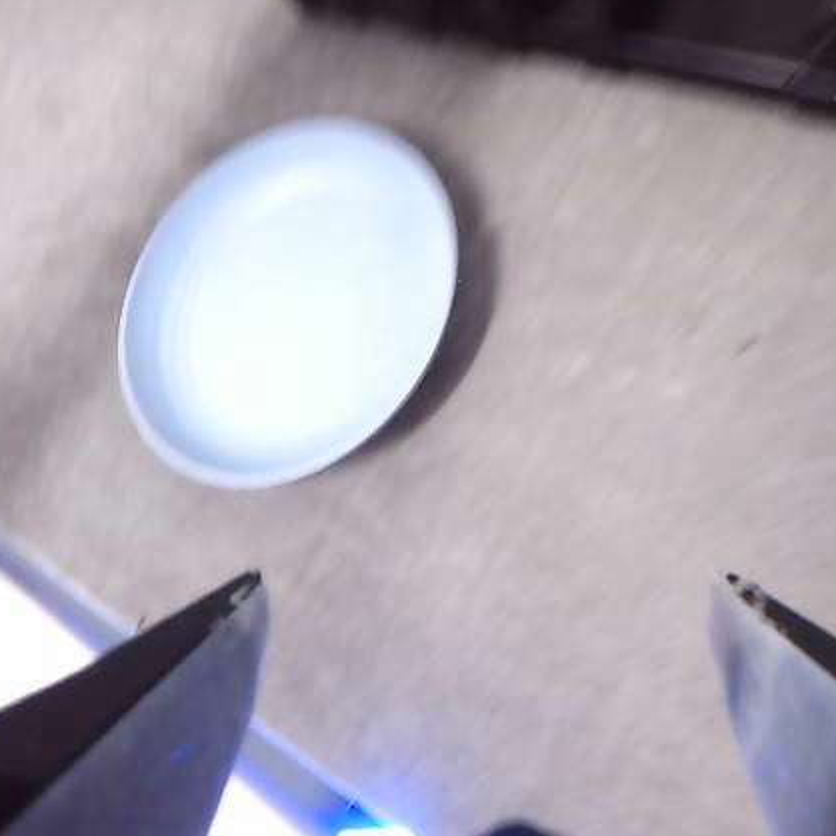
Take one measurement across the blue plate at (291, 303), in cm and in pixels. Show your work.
Real span ≈ 20.2 cm
Edge pixels: (200, 481), (377, 127)
Apparent span = √((377 - 200)² + (481 - 127)²) = 396 px
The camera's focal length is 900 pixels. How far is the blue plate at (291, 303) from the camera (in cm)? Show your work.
Distance = focal length · real span / apparent span = 900 · 20.2 / 396 = 45.9 cm
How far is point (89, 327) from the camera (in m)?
0.537
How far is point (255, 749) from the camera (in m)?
0.423
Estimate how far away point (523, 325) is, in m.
0.434
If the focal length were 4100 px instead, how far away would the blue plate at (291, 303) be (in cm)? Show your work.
Distance = focal length · real span / apparent span = 4100 · 20.2 / 396 = 209.1 cm
